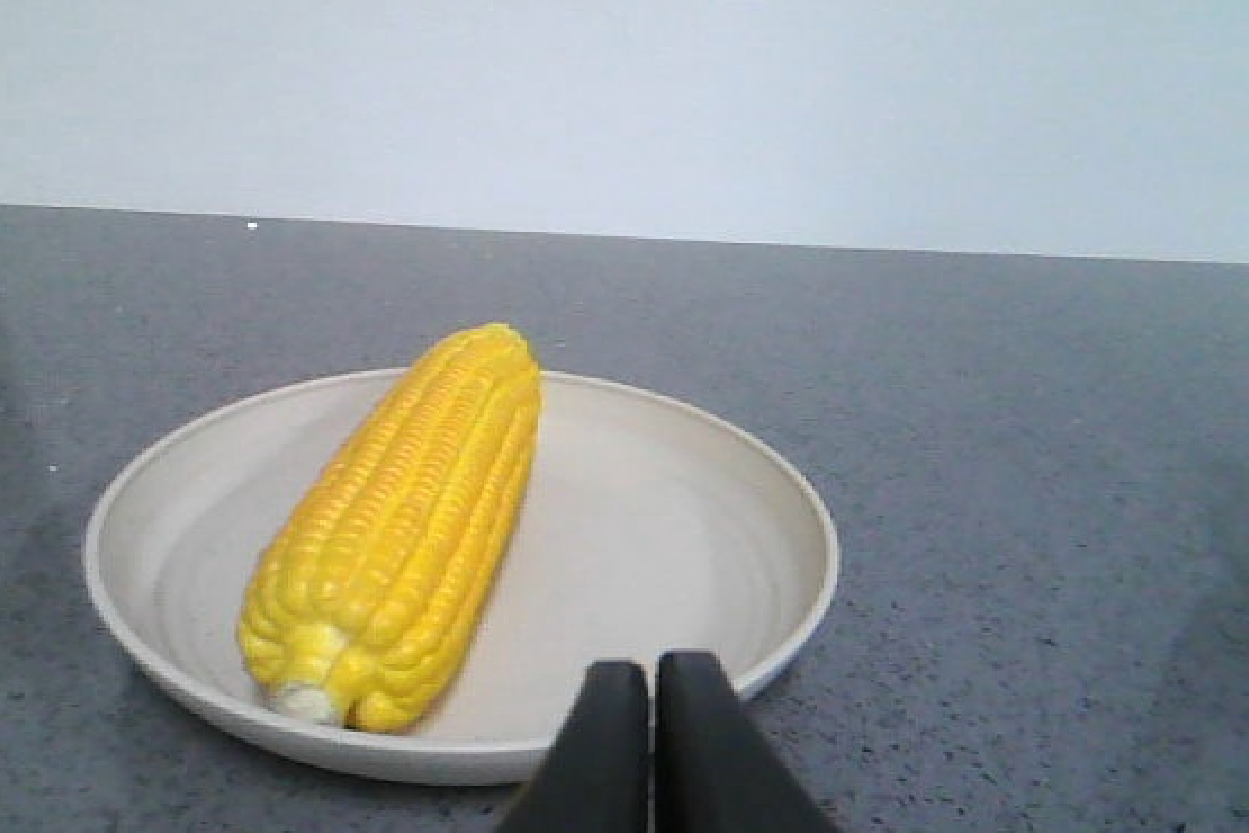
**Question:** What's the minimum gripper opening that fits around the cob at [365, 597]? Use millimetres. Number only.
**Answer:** 47

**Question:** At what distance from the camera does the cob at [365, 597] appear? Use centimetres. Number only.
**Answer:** 23.1

